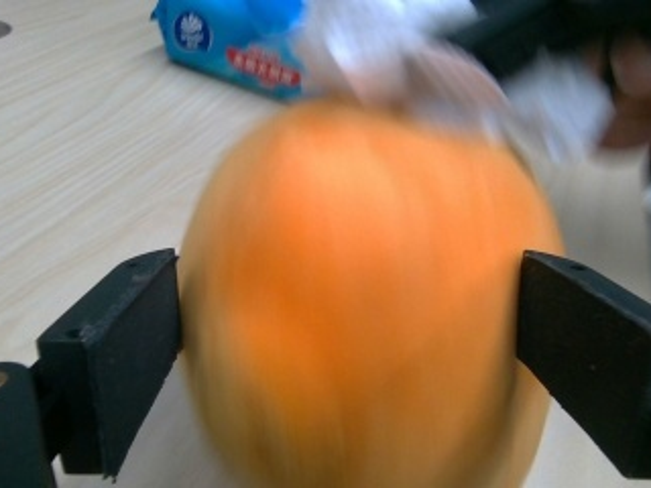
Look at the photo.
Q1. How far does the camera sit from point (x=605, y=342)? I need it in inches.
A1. roughly 2.9 inches

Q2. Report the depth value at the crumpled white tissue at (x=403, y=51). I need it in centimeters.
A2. roughly 11.1 centimeters

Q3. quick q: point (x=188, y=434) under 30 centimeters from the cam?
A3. yes

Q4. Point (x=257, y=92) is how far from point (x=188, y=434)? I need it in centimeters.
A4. roughly 25.4 centimeters

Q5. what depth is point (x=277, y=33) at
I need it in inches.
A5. roughly 11.6 inches

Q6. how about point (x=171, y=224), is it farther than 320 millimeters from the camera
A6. no

